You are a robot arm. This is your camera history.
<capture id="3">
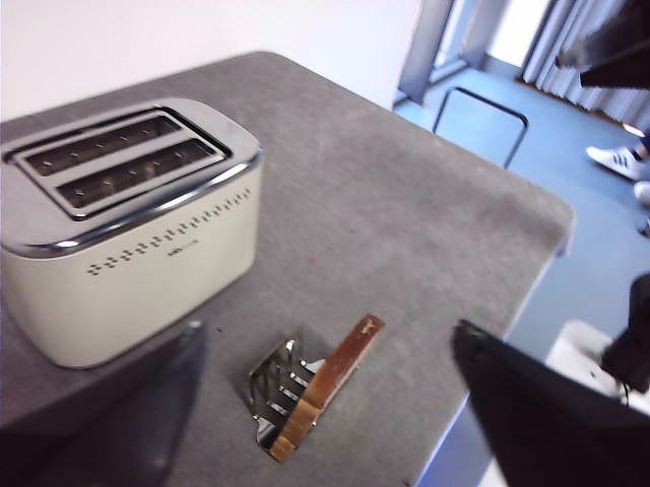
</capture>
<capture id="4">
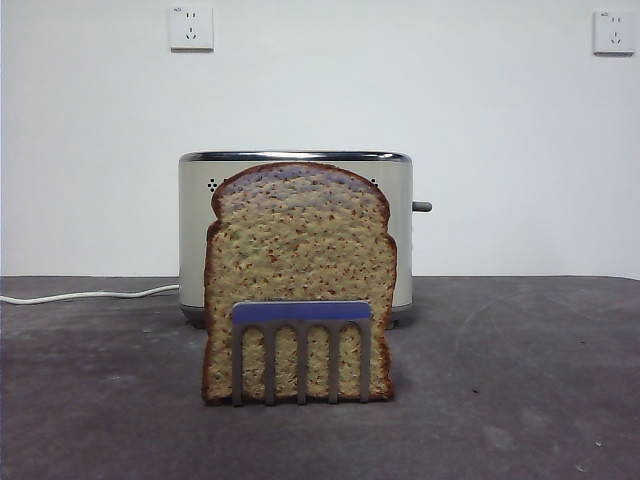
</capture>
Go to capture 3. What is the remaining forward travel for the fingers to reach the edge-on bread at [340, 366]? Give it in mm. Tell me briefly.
I'd say 182mm.
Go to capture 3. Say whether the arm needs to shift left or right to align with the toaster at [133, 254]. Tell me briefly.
Left, I think.
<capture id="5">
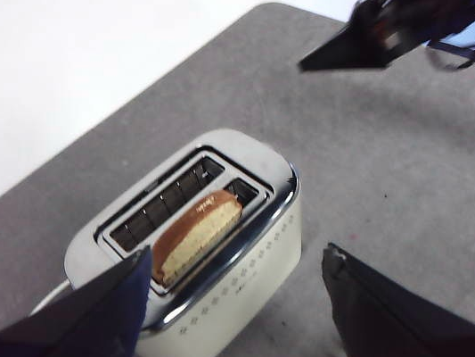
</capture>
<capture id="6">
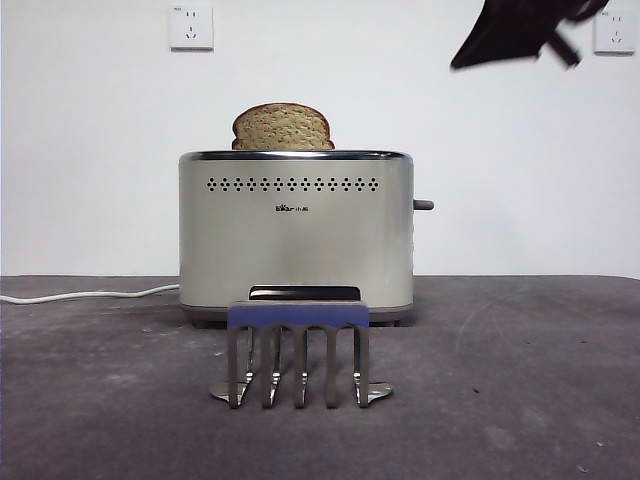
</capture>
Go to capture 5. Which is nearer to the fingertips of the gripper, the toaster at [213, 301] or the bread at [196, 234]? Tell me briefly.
The closer one is the bread.
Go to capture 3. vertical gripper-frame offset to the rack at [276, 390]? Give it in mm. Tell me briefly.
Estimate: 237mm down.
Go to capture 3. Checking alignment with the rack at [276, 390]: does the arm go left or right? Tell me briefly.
left
